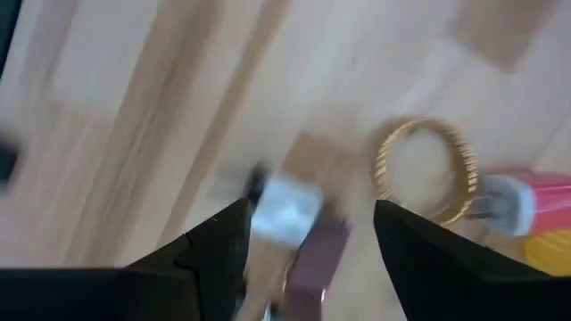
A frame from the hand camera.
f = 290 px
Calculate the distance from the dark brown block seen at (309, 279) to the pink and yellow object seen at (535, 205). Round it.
12 cm
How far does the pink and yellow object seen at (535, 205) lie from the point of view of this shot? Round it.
14 cm
